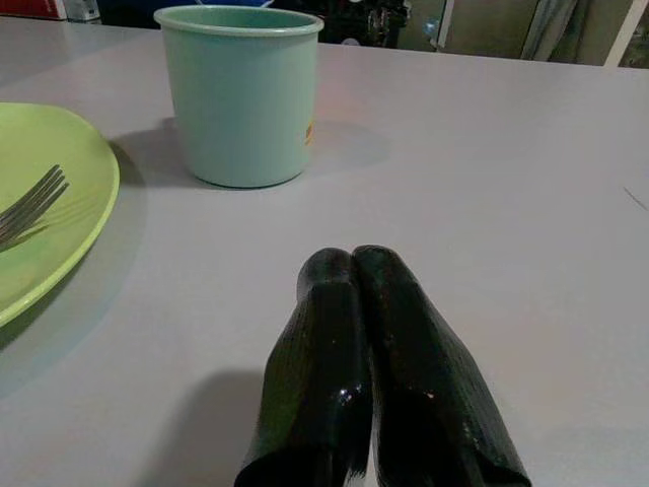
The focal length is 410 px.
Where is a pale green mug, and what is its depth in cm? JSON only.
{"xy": [239, 61], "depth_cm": 18.5}
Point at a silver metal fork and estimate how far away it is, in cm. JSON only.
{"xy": [18, 217], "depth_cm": 17.0}
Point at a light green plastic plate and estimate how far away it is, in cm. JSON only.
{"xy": [75, 228], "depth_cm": 16.3}
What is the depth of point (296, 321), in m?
0.07
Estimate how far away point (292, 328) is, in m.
0.07
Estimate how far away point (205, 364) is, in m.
0.13
